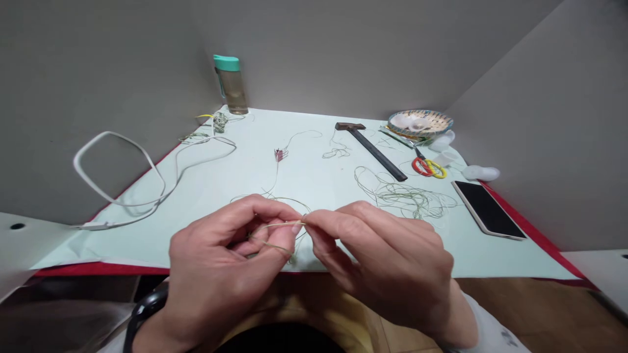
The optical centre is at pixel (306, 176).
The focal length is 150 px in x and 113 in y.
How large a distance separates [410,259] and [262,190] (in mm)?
265

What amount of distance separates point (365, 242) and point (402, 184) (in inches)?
13.80

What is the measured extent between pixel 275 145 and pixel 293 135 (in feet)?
0.281

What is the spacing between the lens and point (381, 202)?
1.038 feet

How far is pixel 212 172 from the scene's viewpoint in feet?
1.058

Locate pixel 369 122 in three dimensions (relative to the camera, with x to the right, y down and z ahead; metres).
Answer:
(0.237, -0.266, 0.577)

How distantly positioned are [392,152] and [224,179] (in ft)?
1.512

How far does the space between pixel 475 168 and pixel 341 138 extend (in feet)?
1.202

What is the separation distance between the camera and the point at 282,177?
33.1cm

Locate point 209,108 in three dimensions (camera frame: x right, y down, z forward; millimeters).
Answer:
(-311, -287, 493)

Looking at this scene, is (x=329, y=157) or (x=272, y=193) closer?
(x=272, y=193)

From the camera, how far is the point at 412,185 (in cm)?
36.9

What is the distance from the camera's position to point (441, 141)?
490 mm

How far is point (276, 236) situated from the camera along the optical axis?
4.10 inches

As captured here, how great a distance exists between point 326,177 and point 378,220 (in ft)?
0.861

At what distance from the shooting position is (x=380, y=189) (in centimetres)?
34.3

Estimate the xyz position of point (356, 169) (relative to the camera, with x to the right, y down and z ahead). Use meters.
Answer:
(0.126, -0.022, 0.384)

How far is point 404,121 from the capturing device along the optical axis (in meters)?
0.503

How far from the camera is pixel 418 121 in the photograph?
1.787 ft
